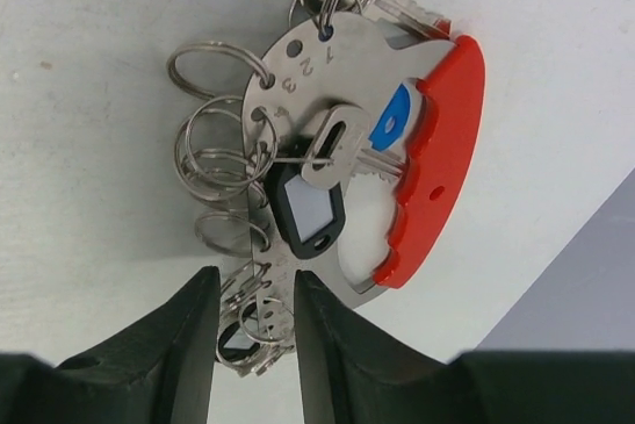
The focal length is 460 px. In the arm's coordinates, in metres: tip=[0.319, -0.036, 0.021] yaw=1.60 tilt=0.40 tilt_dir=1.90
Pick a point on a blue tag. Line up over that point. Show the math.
Blue tag: pixel (390, 128)
Going straight down, the gripper lands at: (250, 262)
Offset right in the image ≈ 0.050 m
Offset up in the image ≈ 0.037 m
Image right, in the arm's axes = (cos(yaw), sin(yaw)) = (cos(1.60), sin(1.60)) = (-0.029, 1.000)
Image up, in the arm's axes = (-sin(yaw), cos(yaw)) = (-1.000, -0.029)
Move = offset right × image right + offset up × image up = 0.050 × (-0.029, 1.000) + 0.037 × (-1.000, -0.029) = (-0.038, 0.049) m
New position = tip + move = (0.319, -0.036) + (-0.038, 0.049) = (0.281, 0.013) m
Length of the move = √((-0.038)² + 0.049²) = 0.062 m
Lined up before the move (within 0.02 m)? 0.062 ≥ 0.02, so no
